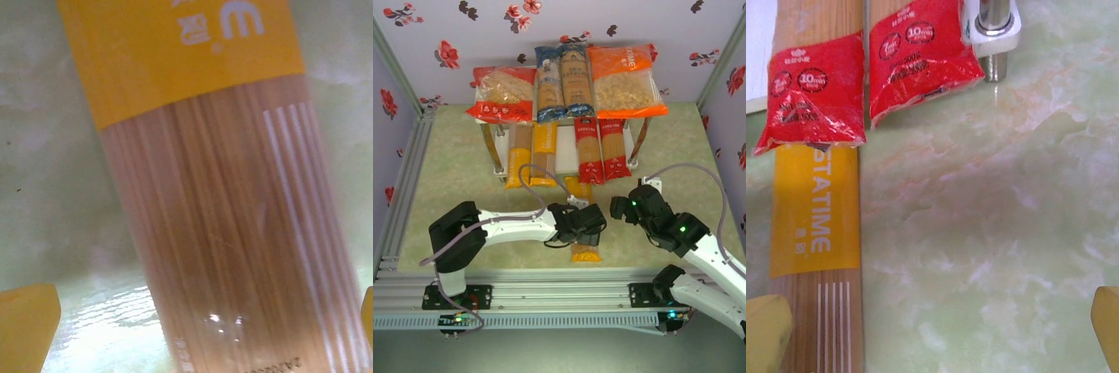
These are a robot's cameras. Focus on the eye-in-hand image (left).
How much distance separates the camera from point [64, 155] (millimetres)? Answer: 128 mm
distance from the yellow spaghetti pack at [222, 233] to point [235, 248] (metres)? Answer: 0.007 m
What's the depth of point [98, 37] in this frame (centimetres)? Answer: 10.5 cm
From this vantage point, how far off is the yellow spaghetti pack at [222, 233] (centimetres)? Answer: 10.6 cm
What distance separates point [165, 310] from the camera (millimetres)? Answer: 116 mm
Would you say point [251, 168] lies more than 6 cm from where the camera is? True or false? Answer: true
